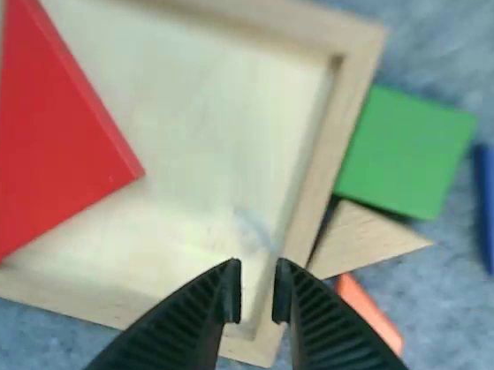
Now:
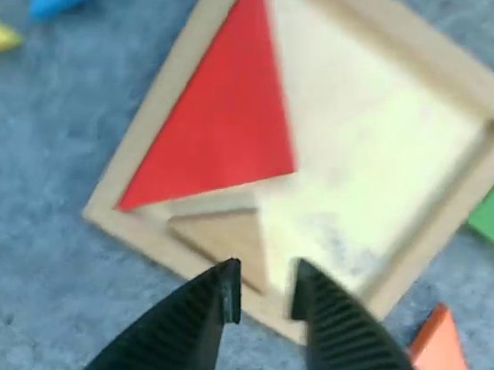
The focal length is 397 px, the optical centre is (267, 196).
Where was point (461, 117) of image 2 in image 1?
[297, 63]
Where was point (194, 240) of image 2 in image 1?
[74, 276]
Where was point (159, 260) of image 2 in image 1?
[44, 306]
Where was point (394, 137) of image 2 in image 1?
[236, 107]
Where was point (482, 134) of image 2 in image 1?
[328, 75]
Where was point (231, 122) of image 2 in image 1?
[52, 145]
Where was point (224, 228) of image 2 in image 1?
[101, 255]
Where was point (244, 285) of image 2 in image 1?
hidden
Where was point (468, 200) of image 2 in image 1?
[335, 151]
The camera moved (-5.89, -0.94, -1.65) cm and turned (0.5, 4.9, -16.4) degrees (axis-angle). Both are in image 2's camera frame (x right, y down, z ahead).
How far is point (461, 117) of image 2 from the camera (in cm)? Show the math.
In image 1: (297, 63)
Lens distortion: small
Without the rotation = (297, 63) rotated by (-0.5, -4.9, 16.4) degrees = (299, 77)
Disparity in x = 299 − 461 = -162 px
Pixels from centre = 299 − 267 = 32 px
Depth = (focal length × move right − pixels from centre × move ahead) / disparity = (397 × (-5.89) − 32 × (-1.65)) / (-162) = (-2338.33 − (-52.8)) / (-162) = -2285.53 / (-162) = 14.1 cm
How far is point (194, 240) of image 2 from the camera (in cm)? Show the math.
In image 1: (74, 276)
Lens distortion: small
Without the rotation = (74, 276) rotated by (-0.5, -4.9, 16.4) degrees = (14, 218)
Disparity in x = 14 − 194 = -180 px
Pixels from centre = 14 − 267 = -253 px
Depth = (focal length × move right − pixels from centre × move ahead) / disparity = (397 × (-5.89) − (-253) × (-1.65)) / (-180) = (-2338.33 − 417.45) / (-180) = -2755.78 / (-180) = 15.3 cm
